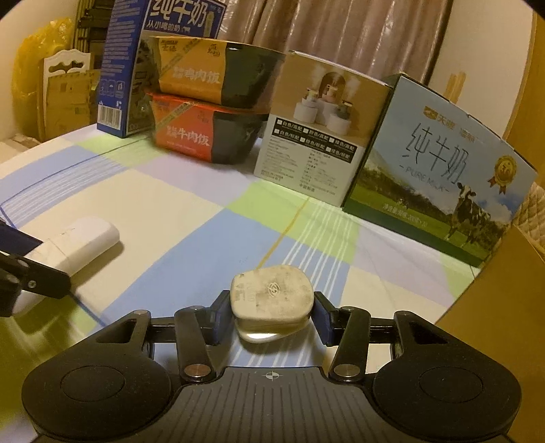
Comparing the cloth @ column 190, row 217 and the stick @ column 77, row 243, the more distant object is the cloth.
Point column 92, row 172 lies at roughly 25.7 cm from the camera.
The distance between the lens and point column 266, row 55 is 24.9 cm.
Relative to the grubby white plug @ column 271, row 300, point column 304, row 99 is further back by 14.9 cm.
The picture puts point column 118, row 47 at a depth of 26.1 cm.
